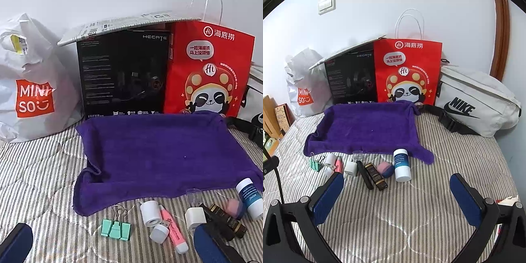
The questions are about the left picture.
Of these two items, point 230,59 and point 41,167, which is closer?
point 41,167

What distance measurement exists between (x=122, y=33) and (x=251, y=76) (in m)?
0.36

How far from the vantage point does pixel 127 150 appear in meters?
0.41

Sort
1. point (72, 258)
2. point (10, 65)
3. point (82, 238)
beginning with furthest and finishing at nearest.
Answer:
point (10, 65) → point (82, 238) → point (72, 258)

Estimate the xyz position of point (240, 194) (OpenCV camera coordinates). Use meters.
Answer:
(0.204, 0.104, 0.301)

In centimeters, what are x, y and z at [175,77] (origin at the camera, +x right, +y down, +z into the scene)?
(10.6, -13.4, 44.8)

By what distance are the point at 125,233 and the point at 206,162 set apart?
229 millimetres

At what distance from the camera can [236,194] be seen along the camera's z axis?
0.32 m

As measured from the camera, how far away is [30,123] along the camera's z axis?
394 mm

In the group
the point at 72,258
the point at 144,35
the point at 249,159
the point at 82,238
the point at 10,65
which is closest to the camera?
the point at 72,258

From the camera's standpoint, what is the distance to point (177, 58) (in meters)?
0.42

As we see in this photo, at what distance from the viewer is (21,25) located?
26.3 centimetres

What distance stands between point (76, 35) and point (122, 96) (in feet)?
0.64

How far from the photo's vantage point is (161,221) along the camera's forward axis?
0.850 feet

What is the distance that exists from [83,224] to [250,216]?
29.0cm

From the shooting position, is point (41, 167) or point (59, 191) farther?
point (41, 167)

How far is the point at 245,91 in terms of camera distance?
1.589 feet

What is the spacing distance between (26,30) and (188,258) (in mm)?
459

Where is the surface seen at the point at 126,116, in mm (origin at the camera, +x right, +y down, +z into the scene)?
(-11, -36, 456)

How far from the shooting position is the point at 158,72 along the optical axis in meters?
0.45

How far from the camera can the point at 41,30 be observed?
435 millimetres

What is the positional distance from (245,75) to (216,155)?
0.26 meters

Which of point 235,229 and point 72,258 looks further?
point 235,229
